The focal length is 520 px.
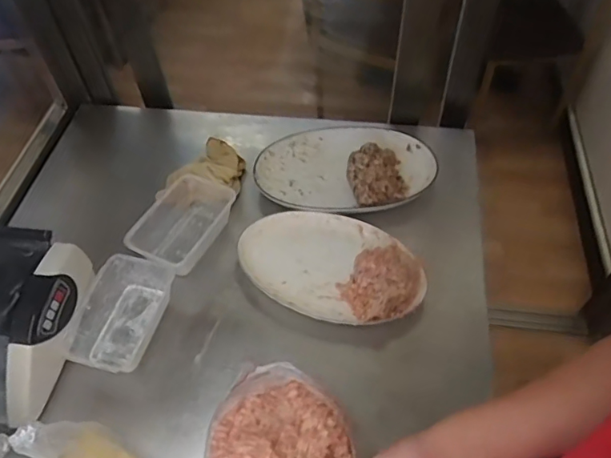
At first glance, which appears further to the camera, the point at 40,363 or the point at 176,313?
the point at 176,313

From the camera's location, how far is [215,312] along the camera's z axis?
2.513 feet

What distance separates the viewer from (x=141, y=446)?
2.176 ft

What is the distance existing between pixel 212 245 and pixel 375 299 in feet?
0.96

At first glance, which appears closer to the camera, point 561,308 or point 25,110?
point 561,308

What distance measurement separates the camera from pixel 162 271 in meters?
0.76

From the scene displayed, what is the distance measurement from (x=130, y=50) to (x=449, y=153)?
2.111ft

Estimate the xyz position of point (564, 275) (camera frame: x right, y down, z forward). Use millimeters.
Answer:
(862, 156, 1710)

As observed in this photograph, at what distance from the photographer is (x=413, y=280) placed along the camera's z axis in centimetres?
73.2

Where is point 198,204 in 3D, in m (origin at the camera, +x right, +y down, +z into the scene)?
(-0.183, -0.042, 0.884)

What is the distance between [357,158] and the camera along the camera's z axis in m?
0.88

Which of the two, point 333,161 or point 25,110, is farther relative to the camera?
point 25,110

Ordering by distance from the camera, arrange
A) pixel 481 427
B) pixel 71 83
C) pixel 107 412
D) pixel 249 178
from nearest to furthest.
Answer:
pixel 481 427 → pixel 107 412 → pixel 249 178 → pixel 71 83

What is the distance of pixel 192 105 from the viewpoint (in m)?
2.62

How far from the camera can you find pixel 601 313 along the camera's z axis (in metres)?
1.49

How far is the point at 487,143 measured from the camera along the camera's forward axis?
191.2 centimetres

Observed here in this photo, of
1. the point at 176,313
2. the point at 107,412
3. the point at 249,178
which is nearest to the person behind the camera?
the point at 107,412

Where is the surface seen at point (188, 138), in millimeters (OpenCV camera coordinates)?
(-235, -183, 1037)

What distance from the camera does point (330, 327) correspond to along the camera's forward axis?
0.74m

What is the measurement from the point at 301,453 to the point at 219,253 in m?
0.37

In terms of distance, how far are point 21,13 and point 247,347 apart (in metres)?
0.70

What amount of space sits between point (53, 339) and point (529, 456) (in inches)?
22.16

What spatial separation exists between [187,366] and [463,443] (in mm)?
399
